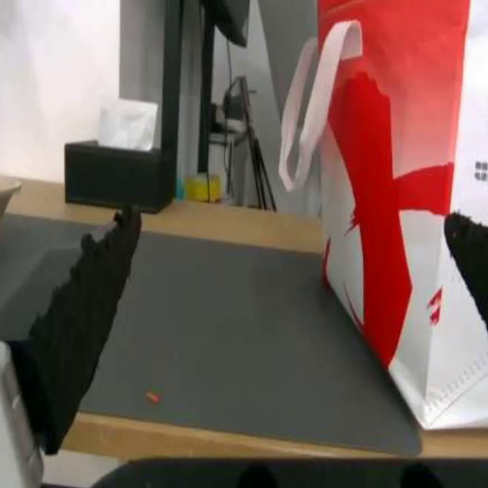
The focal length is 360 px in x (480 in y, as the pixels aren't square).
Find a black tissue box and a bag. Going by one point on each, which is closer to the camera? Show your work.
Black tissue box: at (104, 176), depth ≈ 75.7 cm
Bag: at (467, 90), depth ≈ 26.4 cm
Comparison: 26.4 < 75.7
Answer: bag
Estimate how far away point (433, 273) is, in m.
0.28
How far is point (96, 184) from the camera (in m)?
0.76
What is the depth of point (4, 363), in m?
0.06
